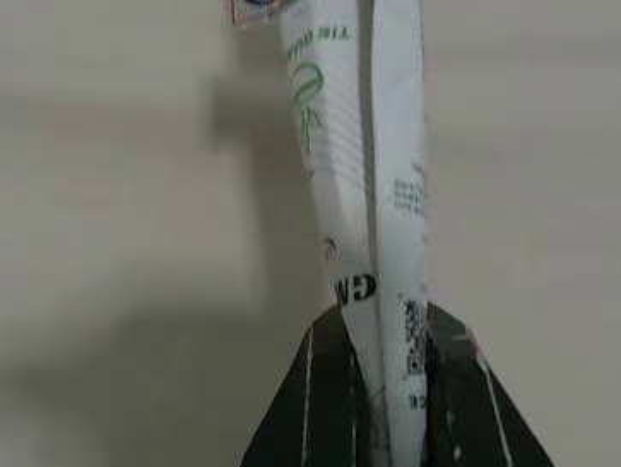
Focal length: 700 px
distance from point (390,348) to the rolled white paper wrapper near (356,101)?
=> 1.2 inches
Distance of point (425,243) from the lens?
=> 3.1 inches
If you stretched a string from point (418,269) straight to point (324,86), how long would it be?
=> 1.0 inches
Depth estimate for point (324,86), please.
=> 3.4 inches
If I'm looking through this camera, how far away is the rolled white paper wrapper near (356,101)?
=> 3.3 inches
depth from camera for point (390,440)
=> 3.0 inches
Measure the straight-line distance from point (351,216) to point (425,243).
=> 0.4 inches
